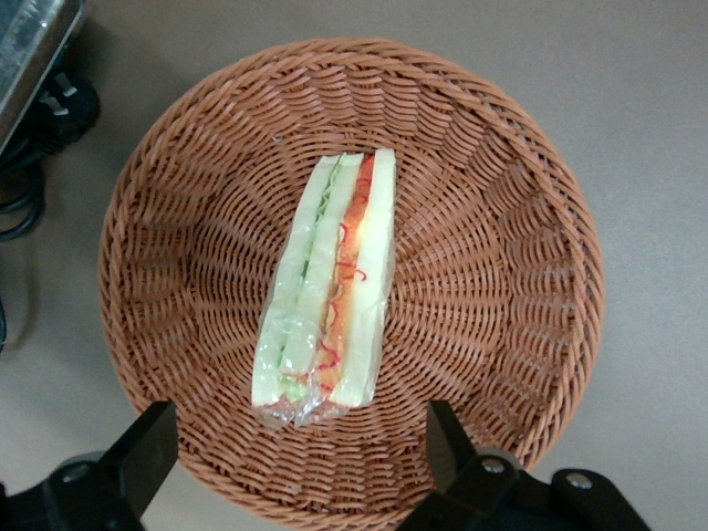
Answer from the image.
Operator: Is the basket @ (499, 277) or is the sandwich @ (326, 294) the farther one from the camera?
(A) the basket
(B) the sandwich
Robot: A
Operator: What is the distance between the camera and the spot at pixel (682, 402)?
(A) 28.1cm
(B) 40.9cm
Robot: A
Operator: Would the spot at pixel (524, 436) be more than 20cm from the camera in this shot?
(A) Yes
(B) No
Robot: A
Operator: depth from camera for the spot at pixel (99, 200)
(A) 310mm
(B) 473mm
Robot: A
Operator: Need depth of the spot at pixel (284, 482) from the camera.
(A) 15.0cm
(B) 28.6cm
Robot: B
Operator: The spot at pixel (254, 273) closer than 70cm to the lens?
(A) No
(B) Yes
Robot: B
